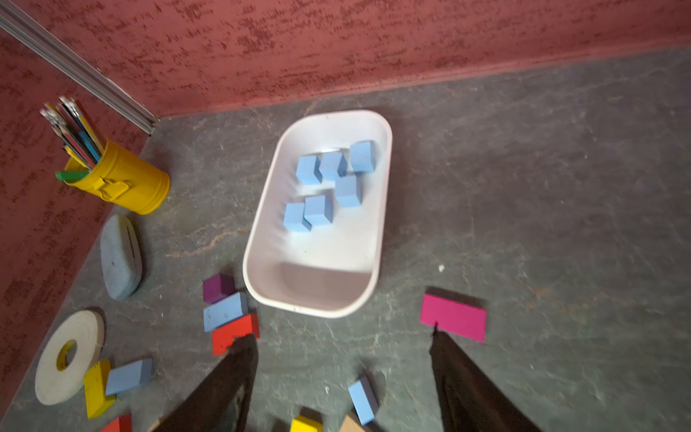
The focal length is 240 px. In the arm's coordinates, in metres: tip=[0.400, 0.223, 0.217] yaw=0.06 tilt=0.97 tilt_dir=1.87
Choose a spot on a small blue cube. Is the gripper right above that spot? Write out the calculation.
Small blue cube: pixel (317, 204)
Spot straight below the gripper: (402, 346)
Error right in the image ≈ -0.092 m
Error up in the image ≈ 0.159 m
Image right, in the arm's axes = (cos(yaw), sin(yaw)) = (cos(0.06), sin(0.06)) = (0.998, 0.060)
Image up, in the arm's axes = (-sin(yaw), cos(yaw)) = (-0.060, 0.998)
Move = error right · image right + error up · image up = -0.092 · (0.998, 0.060) + 0.159 · (-0.060, 0.998) = (-0.101, 0.153) m
Target = tip + move = (0.400, 0.223) + (-0.101, 0.153) = (0.299, 0.376) m
Distance to move = √((-0.101)² + 0.153²) = 0.183 m
Lined up (within 0.02 m)? 0.183 ≥ 0.02, so no
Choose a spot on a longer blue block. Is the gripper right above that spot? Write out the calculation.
Longer blue block: pixel (229, 309)
Spot straight below the gripper: (402, 346)
Error right in the image ≈ -0.225 m
Error up in the image ≈ 0.040 m
Image right, in the arm's axes = (cos(yaw), sin(yaw)) = (cos(0.06), sin(0.06)) = (0.998, 0.060)
Image up, in the arm's axes = (-sin(yaw), cos(yaw)) = (-0.060, 0.998)
Move = error right · image right + error up · image up = -0.225 · (0.998, 0.060) + 0.040 · (-0.060, 0.998) = (-0.227, 0.026) m
Target = tip + move = (0.400, 0.223) + (-0.227, 0.026) = (0.173, 0.249) m
Distance to move = √((-0.227)² + 0.026²) = 0.228 m
Lined up (within 0.02 m)? 0.228 ≥ 0.02, so no
